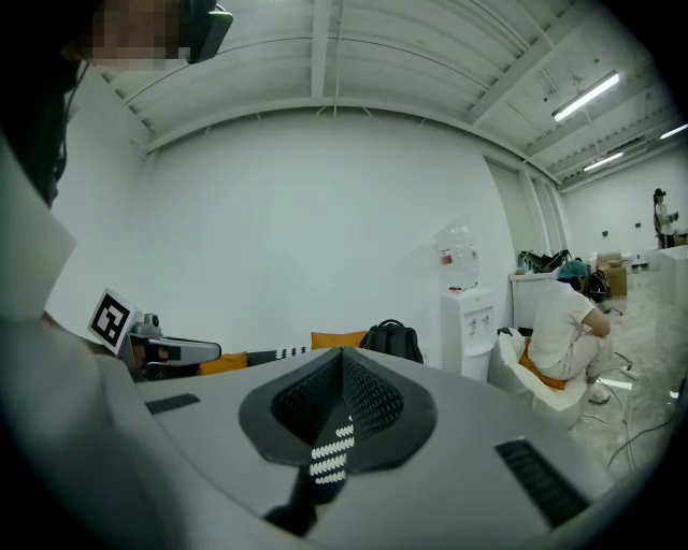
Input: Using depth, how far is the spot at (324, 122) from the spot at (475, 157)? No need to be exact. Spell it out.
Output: Six feet.
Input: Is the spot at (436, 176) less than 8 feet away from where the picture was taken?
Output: Yep.
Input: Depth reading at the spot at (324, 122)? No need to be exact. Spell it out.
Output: Four feet.
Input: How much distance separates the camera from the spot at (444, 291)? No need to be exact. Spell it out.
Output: Four feet.
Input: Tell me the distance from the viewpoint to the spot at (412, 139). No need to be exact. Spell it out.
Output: Five feet.
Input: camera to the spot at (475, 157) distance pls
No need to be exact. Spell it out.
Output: Five feet.
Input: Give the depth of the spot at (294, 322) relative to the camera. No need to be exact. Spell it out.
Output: Three feet.
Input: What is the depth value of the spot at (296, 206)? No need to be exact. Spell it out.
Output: Four feet.
